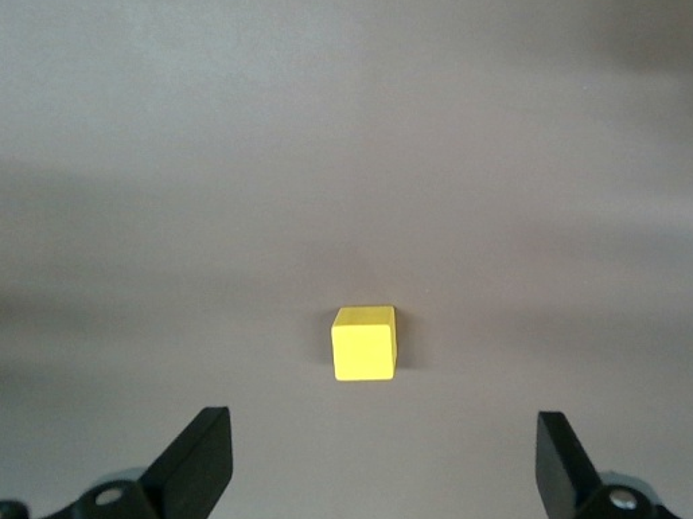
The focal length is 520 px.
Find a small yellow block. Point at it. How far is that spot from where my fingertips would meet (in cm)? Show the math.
Where the fingertips would meet: at (388, 424), depth ~ 16.4 cm
Small yellow block: at (363, 330), depth ~ 43.1 cm
Ahead = object depth - fingertip depth = 43.1 - 16.4 = 26.7 cm
Right of the fingertips ~ -3.8 cm
Down from the fingertips ~ 1.9 cm
Straight-line distance = sqrt(ahead**2 + right**2 + down**2) = sqrt(26.7**2 + (-3.8)**2 + 1.9**2) = 27.0 cm
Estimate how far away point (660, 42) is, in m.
0.417
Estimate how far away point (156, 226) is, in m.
0.472
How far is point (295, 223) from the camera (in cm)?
46.5
